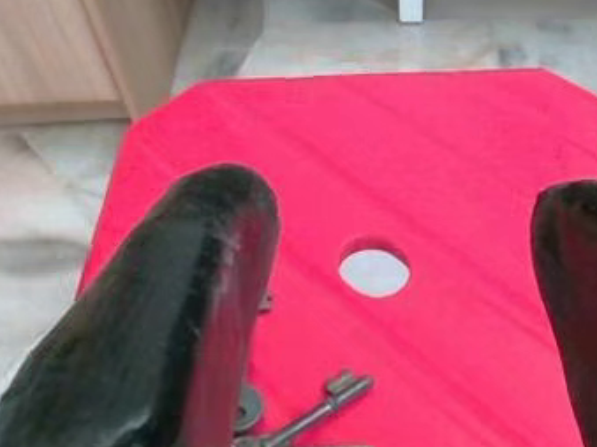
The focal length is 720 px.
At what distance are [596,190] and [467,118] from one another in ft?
0.907

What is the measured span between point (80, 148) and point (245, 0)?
0.388 meters

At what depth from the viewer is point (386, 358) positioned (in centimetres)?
27.5

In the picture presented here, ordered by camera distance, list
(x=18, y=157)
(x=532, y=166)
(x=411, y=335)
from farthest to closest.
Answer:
1. (x=18, y=157)
2. (x=532, y=166)
3. (x=411, y=335)

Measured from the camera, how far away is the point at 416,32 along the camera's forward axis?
108.5 cm

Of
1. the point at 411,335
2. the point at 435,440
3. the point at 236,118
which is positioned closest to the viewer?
the point at 435,440

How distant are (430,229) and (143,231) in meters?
0.249

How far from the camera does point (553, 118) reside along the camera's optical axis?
0.346 metres

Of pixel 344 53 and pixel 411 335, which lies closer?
pixel 411 335

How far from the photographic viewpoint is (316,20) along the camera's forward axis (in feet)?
3.717

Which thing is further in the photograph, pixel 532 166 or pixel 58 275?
pixel 58 275

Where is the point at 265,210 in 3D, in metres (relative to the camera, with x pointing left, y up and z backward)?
(0.004, 0.002, -0.092)

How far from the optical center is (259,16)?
1.152 metres

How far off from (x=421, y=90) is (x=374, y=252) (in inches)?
4.26

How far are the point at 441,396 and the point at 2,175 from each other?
0.864m

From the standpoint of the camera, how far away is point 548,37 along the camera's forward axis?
1041mm

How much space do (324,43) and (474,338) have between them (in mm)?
880

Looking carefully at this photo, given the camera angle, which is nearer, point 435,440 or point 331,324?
point 435,440

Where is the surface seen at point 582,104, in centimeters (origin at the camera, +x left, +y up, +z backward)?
(-14.6, 6.1, -35.0)

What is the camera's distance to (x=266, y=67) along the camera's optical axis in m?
1.069

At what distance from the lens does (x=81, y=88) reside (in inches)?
35.98

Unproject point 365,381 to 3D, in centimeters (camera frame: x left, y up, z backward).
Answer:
(-2.5, -6.0, -26.8)

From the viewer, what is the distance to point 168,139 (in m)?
0.378
